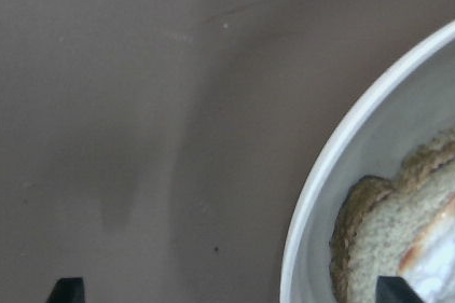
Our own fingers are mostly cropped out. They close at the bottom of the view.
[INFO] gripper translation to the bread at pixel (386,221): 5.8cm to the right / 1.7cm up / 1.7cm forward
